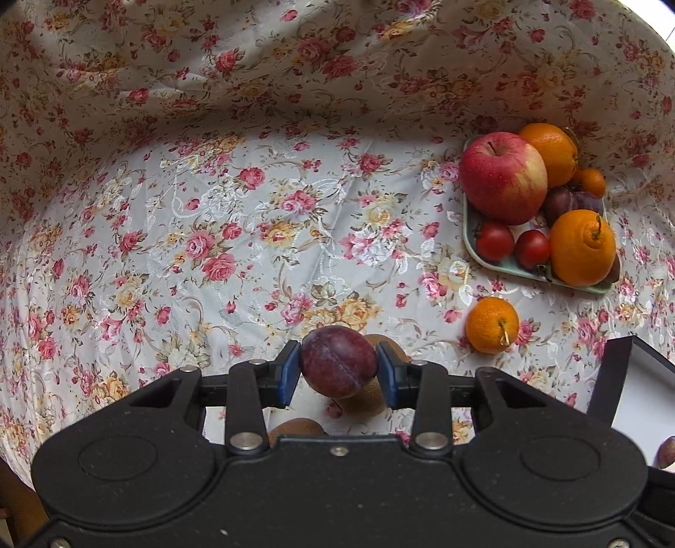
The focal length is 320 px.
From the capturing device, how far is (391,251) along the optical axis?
0.25 metres

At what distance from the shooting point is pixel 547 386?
0.718ft

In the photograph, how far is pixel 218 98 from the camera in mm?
260

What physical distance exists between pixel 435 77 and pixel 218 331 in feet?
0.93

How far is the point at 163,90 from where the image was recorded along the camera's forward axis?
9.40 inches

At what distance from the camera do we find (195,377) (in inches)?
3.53

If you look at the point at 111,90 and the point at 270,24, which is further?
the point at 111,90

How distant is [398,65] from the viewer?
22.6 cm

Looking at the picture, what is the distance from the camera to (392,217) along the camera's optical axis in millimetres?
262

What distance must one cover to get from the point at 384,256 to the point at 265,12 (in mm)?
244

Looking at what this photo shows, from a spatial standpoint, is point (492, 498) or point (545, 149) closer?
point (492, 498)

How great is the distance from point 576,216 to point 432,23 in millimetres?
196

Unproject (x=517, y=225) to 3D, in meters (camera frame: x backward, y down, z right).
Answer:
(-0.258, -0.046, 0.164)

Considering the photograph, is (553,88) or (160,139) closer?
(553,88)

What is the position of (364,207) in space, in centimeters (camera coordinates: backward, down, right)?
(-26.5, -5.7, 2.1)

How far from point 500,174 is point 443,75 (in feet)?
0.35

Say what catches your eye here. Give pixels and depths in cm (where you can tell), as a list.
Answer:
- loose mandarin [492, 325]: 20.4 cm
- flowered tabletop [253, 235]: 25.5 cm
- plum [339, 361]: 12.5 cm
- dark-rimmed white box [645, 380]
- apple [502, 177]: 20.2 cm
- green tray [501, 266]: 24.7 cm

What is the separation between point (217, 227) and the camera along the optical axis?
10.19 inches
